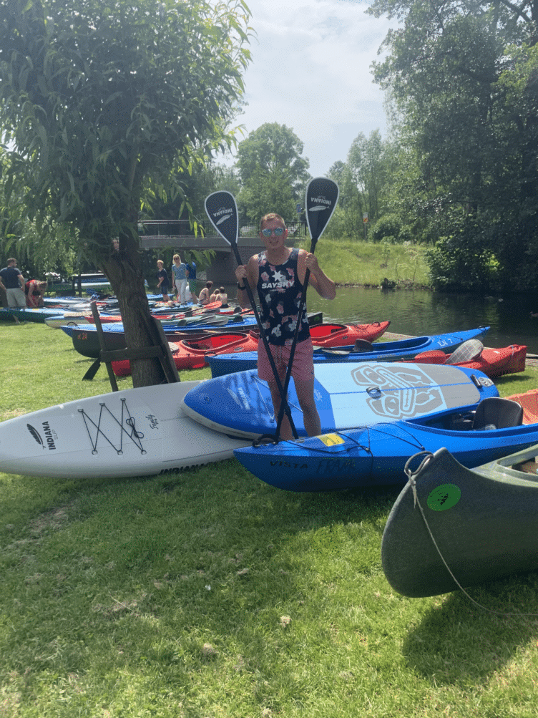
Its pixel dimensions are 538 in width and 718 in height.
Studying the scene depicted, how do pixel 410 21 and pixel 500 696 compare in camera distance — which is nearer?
pixel 500 696

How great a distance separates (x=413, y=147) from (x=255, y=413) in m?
19.4

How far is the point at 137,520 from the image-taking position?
3.56m

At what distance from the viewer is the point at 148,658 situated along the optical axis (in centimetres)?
233

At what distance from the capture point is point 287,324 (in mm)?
3816

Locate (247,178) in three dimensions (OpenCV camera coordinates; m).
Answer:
(-2.69, -23.02, 64.98)

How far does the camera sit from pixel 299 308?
3782 millimetres

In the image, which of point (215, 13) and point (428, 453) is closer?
point (428, 453)

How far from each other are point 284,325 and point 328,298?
45cm

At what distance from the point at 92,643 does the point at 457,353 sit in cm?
622

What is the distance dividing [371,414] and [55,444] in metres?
2.68

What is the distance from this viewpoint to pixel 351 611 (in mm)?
2567

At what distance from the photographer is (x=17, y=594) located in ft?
9.17

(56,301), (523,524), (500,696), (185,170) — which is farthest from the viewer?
(56,301)

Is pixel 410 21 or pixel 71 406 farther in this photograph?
pixel 410 21

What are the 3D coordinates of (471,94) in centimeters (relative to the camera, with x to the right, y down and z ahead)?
(739, -964, 1854)

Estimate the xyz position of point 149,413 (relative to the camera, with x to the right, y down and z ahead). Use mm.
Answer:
(-1084, 495, 4637)

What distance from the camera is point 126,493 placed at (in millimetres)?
3989

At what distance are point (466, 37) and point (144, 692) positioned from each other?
21984mm

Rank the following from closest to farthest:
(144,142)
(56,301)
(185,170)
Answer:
1. (144,142)
2. (185,170)
3. (56,301)

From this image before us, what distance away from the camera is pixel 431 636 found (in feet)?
7.79

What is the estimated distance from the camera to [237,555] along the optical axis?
3090mm

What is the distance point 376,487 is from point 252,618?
169cm
